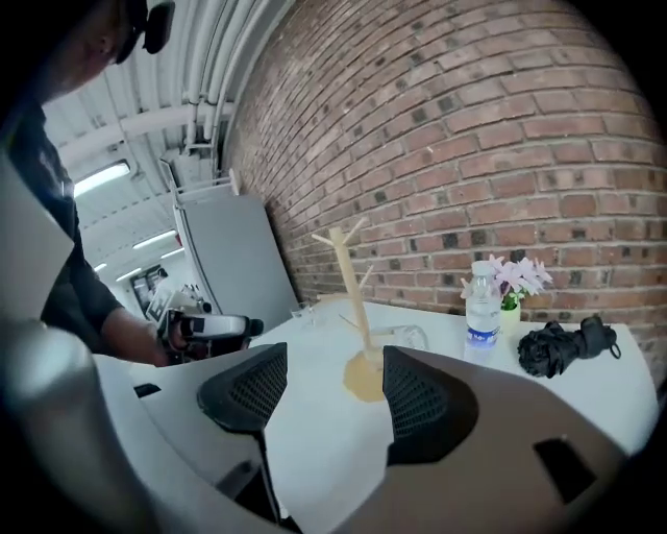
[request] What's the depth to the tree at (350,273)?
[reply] Looks like 27.6 centimetres.
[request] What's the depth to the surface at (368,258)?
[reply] Looks like 62.1 centimetres.
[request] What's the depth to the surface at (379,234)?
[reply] Looks like 54.2 centimetres.
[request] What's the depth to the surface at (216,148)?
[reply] Looks like 141.1 centimetres.
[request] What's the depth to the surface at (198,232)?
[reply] Looks like 72.4 centimetres.
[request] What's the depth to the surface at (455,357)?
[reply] Looks like 28.9 centimetres.
